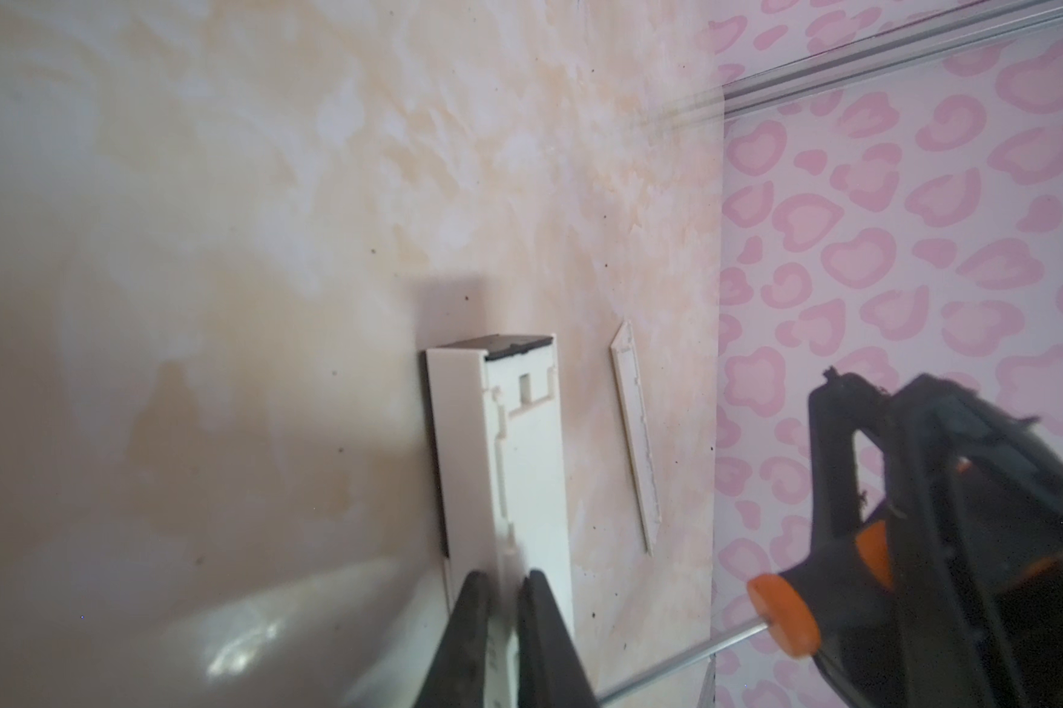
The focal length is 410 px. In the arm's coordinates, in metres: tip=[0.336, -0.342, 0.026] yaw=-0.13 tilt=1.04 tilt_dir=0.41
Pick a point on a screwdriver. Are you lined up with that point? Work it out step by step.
Screwdriver: pixel (785, 613)
Where the gripper would land if lowered vertically: (435, 573)
Error right in the image: about 0.051 m
Error up in the image: about -0.011 m
Image right, in the arm's axes = (cos(yaw), sin(yaw)) = (cos(-0.13), sin(-0.13)) = (0.992, -0.130)
Image up, in the arm's axes = (-sin(yaw), cos(yaw)) = (0.130, 0.992)
Move = error right * image right + error up * image up = 0.051 * (0.992, -0.130) + (-0.011) * (0.130, 0.992) = (0.049, -0.018) m
New position = tip + move = (0.336, -0.342) + (0.049, -0.018) = (0.385, -0.360) m
Distance to move = sqrt(0.049^2 + (-0.018)^2) = 0.052 m
Lined up (within 0.02 m)? 0.052 >= 0.02, so no
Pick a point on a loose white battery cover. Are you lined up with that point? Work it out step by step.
Loose white battery cover: pixel (634, 433)
Where the gripper would land if lowered vertically: (435, 573)
Error right in the image: about 0.160 m
Error up in the image: about 0.012 m
Image right, in the arm's axes = (cos(yaw), sin(yaw)) = (cos(-0.13), sin(-0.13)) = (0.992, -0.130)
Image up, in the arm's axes = (-sin(yaw), cos(yaw)) = (0.130, 0.992)
Move = error right * image right + error up * image up = 0.160 * (0.992, -0.130) + 0.012 * (0.130, 0.992) = (0.160, -0.009) m
New position = tip + move = (0.336, -0.342) + (0.160, -0.009) = (0.496, -0.351) m
Distance to move = sqrt(0.160^2 + (-0.009)^2) = 0.160 m
Lined up (within 0.02 m)? 0.160 >= 0.02, so no
